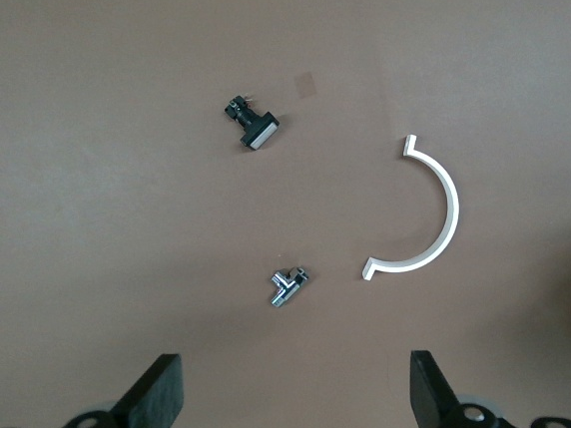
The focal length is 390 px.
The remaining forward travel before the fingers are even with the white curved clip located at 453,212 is 34 cm.
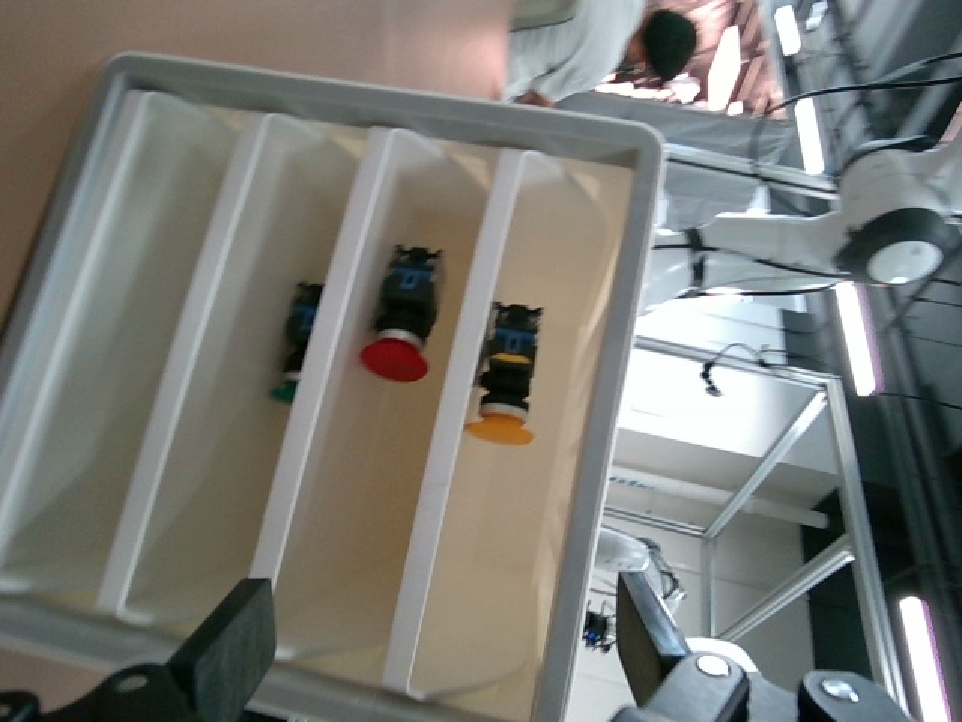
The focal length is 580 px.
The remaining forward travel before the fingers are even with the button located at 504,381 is 17 cm.
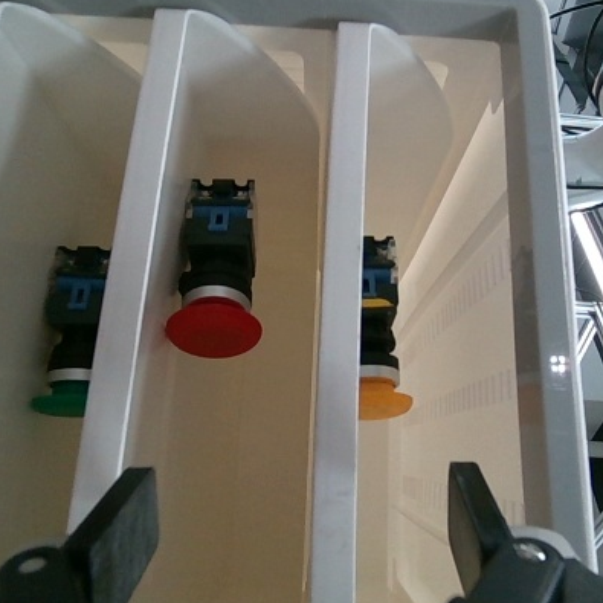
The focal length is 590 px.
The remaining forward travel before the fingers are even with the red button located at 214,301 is 8 cm.
